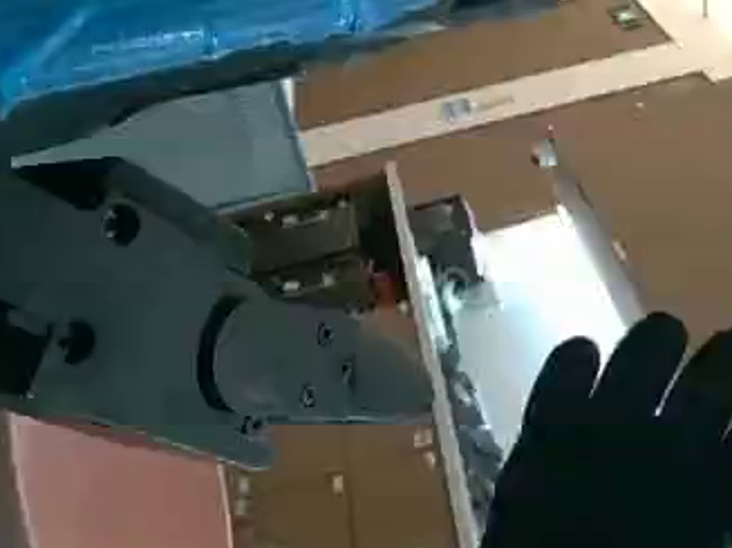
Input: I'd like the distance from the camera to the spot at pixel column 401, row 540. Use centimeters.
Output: 229.9 cm.
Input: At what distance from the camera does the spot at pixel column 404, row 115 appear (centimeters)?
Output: 404.3 cm.
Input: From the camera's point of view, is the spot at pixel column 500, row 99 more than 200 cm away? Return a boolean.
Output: True
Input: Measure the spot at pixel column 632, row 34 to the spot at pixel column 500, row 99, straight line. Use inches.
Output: 33.8 in.
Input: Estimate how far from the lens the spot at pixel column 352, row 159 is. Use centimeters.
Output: 385.5 cm.
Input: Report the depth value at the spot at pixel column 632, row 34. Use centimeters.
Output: 424.0 cm.
